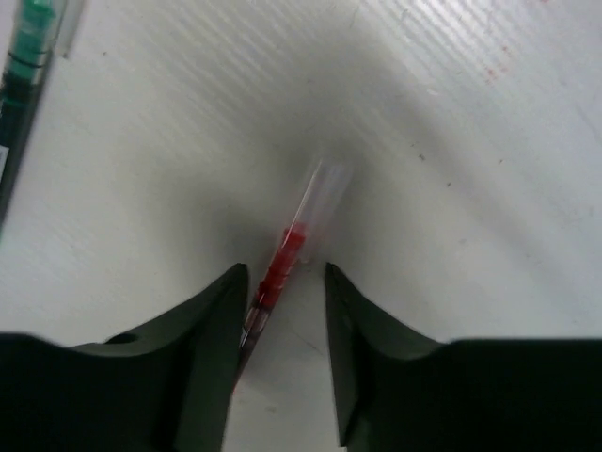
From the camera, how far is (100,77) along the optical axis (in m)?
0.123

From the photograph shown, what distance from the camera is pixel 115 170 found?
139 millimetres

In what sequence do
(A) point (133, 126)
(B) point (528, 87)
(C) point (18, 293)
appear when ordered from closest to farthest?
(B) point (528, 87) < (A) point (133, 126) < (C) point (18, 293)

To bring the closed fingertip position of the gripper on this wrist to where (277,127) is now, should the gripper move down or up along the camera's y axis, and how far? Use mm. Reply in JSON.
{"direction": "up", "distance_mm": 52}

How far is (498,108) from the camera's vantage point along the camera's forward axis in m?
0.113

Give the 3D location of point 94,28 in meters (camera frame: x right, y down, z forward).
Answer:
(-0.066, -0.065, 0.116)

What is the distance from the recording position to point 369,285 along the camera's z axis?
15.0 centimetres

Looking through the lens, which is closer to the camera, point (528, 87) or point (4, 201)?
point (528, 87)

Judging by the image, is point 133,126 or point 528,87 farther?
point 133,126

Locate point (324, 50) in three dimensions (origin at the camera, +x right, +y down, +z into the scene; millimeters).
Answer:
(7, -55, 111)

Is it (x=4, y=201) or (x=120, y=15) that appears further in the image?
(x=4, y=201)

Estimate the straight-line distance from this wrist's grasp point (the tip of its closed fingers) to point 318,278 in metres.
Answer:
0.014

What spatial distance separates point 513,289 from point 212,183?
4.83 inches

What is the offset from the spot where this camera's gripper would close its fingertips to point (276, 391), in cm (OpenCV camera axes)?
(-0.7, 6.5, 3.7)

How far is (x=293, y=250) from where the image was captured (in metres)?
0.139

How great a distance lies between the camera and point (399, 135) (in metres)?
0.121

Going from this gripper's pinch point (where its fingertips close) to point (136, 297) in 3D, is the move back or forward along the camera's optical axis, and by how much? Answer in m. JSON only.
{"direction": "forward", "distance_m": 0.019}

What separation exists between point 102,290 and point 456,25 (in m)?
0.173

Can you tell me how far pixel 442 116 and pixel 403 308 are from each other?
0.255 feet

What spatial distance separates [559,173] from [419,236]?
0.049 metres

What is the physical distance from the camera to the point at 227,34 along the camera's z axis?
0.369 feet

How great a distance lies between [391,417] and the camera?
0.056 meters

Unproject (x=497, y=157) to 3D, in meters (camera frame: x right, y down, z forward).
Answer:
(0.064, -0.024, 0.120)

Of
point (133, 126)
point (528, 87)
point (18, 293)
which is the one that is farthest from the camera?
point (18, 293)

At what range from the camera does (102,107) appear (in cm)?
12.8

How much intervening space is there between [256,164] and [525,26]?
91mm

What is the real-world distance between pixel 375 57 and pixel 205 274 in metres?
0.106
